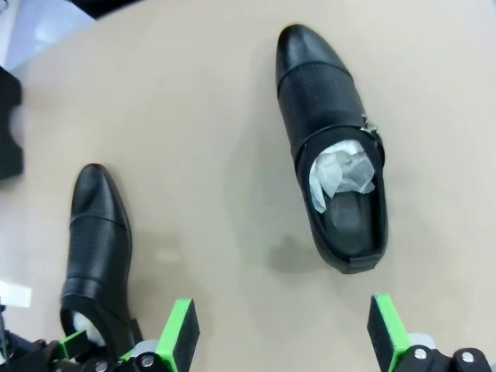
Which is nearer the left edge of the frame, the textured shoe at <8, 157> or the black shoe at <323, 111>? the textured shoe
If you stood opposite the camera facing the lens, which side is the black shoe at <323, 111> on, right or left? left
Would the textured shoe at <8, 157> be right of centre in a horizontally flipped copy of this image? yes
